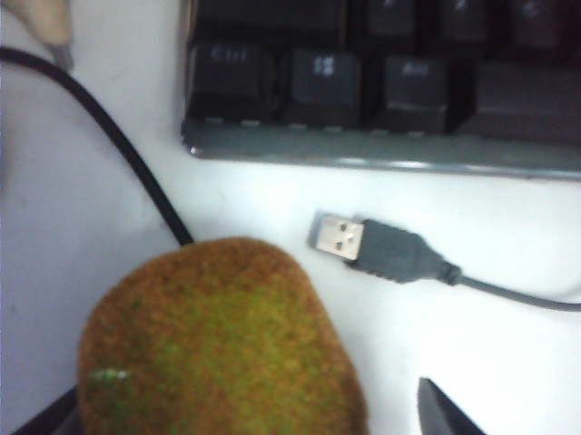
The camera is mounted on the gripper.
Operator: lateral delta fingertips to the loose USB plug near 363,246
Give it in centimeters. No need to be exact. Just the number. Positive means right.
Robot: 3
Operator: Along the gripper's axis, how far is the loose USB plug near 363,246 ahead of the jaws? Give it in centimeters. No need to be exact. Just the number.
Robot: 4
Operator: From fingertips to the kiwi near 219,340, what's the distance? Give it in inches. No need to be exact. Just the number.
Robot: 1
